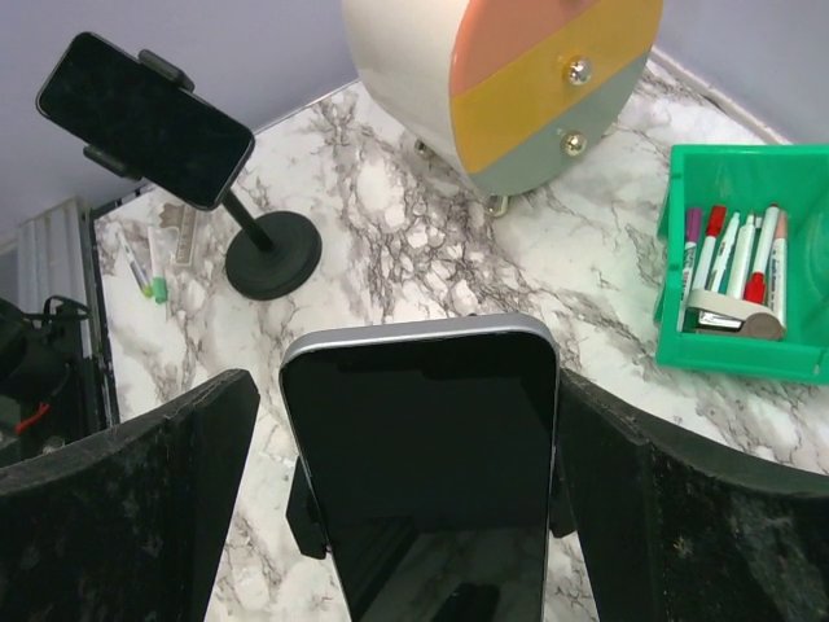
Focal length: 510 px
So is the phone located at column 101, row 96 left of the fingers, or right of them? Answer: left
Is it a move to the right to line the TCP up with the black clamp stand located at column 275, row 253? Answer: no
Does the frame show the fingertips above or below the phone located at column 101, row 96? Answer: below
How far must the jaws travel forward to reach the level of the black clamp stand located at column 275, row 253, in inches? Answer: 12.8 inches
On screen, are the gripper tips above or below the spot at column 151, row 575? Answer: above
